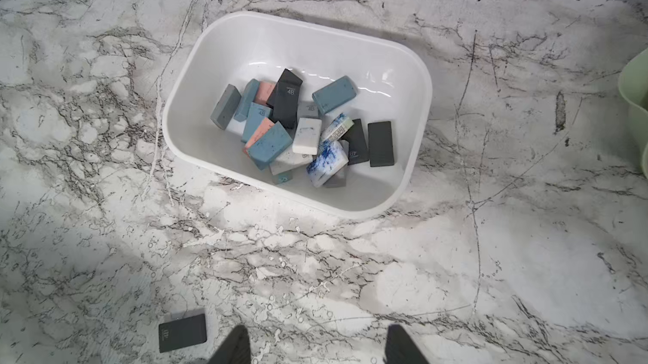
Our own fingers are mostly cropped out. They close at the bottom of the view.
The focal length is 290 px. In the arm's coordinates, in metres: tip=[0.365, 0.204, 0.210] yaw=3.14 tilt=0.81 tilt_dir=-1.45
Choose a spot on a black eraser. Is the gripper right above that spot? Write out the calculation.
Black eraser: at (380, 129)
Going straight down, the gripper lands at: (345, 308)
Gap right in the picture ≈ 0.041 m
Gap up in the picture ≈ 0.170 m
Picture right, in the arm's axes = (cos(yaw), sin(yaw)) = (cos(3.14), sin(3.14)) = (-1.000, 0.002)
Picture up, in the arm's axes = (-sin(yaw), cos(yaw)) = (-0.002, -1.000)
Move = gap right × picture right + gap up × picture up = 0.041 × (-1.000, 0.002) + 0.170 × (-0.002, -1.000) = (-0.041, -0.170) m
Goal = tip + move = (0.365, 0.204) + (-0.041, -0.170) = (0.324, 0.034) m
Length of the move = √((-0.041)² + (-0.170)²) = 0.175 m
Lined up (within 0.02 m)? 0.175 ≥ 0.02, so no
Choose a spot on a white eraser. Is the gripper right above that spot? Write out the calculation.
White eraser: at (308, 131)
Going straight down, the gripper lands at: (345, 308)
Gap right in the picture ≈ -0.034 m
Gap up in the picture ≈ 0.163 m
Picture right, in the arm's axes = (cos(yaw), sin(yaw)) = (cos(3.14), sin(3.14)) = (-1.000, 0.002)
Picture up, in the arm's axes = (-sin(yaw), cos(yaw)) = (-0.002, -1.000)
Move = gap right × picture right + gap up × picture up = -0.034 × (-1.000, 0.002) + 0.163 × (-0.002, -1.000) = (0.034, -0.163) m
Goal = tip + move = (0.365, 0.204) + (0.034, -0.163) = (0.399, 0.041) m
Length of the move = √(0.034² + (-0.163)²) = 0.167 m
Lined up (within 0.02 m)? 0.167 ≥ 0.02, so no
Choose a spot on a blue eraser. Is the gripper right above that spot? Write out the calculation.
Blue eraser: at (337, 93)
Going straight down, the gripper lands at: (345, 308)
Gap right in the picture ≈ -0.004 m
Gap up in the picture ≈ 0.212 m
Picture right, in the arm's axes = (cos(yaw), sin(yaw)) = (cos(3.14), sin(3.14)) = (-1.000, 0.002)
Picture up, in the arm's axes = (-sin(yaw), cos(yaw)) = (-0.002, -1.000)
Move = gap right × picture right + gap up × picture up = -0.004 × (-1.000, 0.002) + 0.212 × (-0.002, -1.000) = (0.004, -0.212) m
Goal = tip + move = (0.365, 0.204) + (0.004, -0.212) = (0.369, -0.008) m
Length of the move = √(0.004² + (-0.212)²) = 0.212 m
Lined up (within 0.02 m)? 0.212 ≥ 0.02, so no
